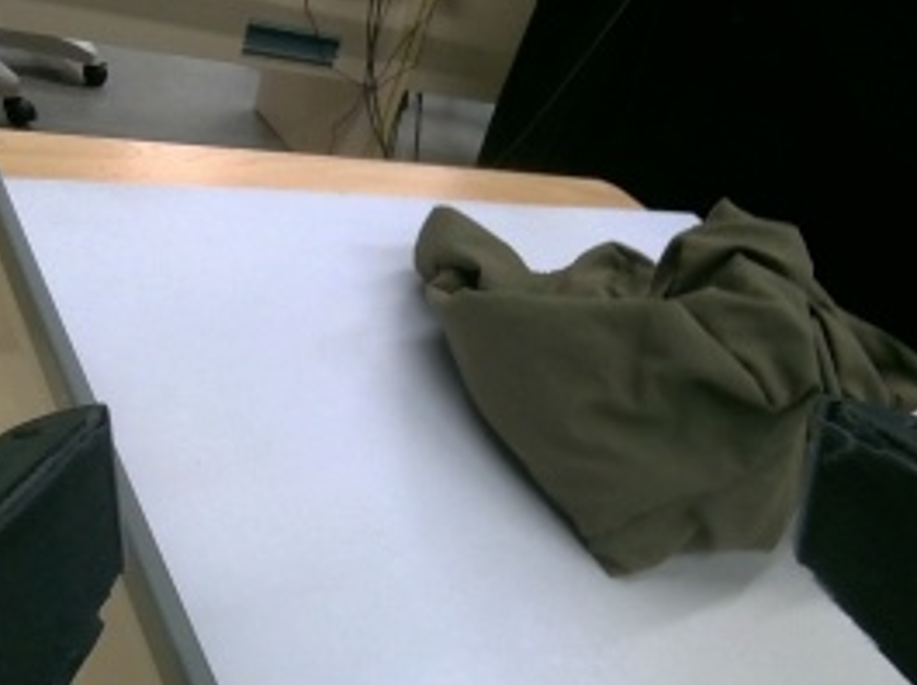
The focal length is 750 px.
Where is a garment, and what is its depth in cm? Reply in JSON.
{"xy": [648, 368], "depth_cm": 27.7}
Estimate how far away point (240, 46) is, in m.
1.493
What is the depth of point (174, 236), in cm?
38.8
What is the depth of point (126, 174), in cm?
46.0
